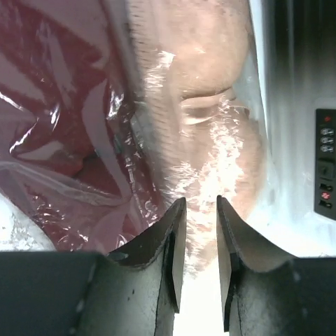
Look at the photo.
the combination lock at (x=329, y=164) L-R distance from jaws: 11.0 cm right.
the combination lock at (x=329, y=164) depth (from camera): 23.4 cm.
